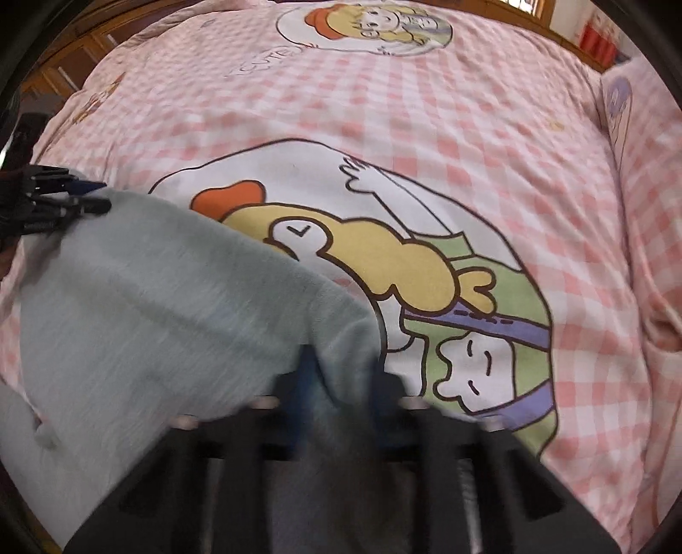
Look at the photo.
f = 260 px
how far away is the bed cover at (426, 127) from the camera in this shot
[millimeters] Digits only.
Answer: 183
Can you tell how far the spot at pixel (317, 259) is from the camera, in millimeters? Digits only.
Answer: 131
Is the camera closer to the spot at pixel (297, 79) than to the pants at (149, 298)?
Answer: Nope.
Along the viewing direction, how far away is the spot at pixel (183, 193), in millimeters? Digits only.
Answer: 160
